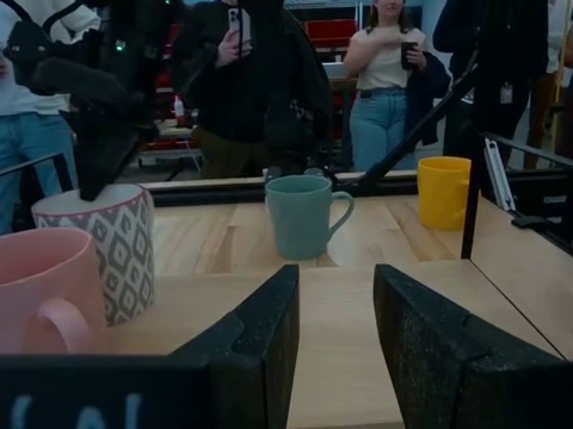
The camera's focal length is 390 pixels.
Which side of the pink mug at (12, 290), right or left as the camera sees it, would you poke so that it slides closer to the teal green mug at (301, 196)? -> Left.
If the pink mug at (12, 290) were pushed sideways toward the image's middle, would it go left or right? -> Right.
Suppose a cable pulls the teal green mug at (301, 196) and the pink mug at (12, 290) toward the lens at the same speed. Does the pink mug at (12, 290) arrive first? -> Yes.
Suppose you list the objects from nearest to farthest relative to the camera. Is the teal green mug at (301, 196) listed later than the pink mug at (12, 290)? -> Yes.
